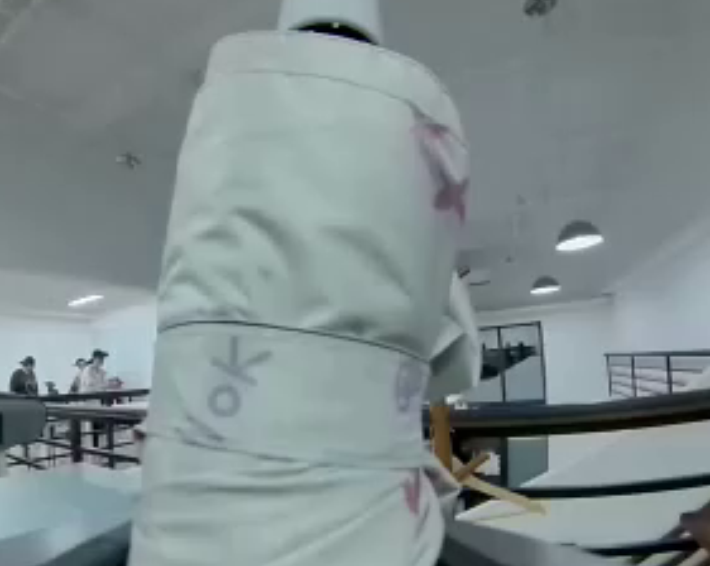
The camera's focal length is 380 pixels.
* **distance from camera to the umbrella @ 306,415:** 7.0 cm
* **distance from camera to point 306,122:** 8.0 cm
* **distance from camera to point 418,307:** 8.7 cm
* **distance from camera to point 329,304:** 7.5 cm
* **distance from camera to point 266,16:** 245.9 cm
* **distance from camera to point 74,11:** 187.8 cm
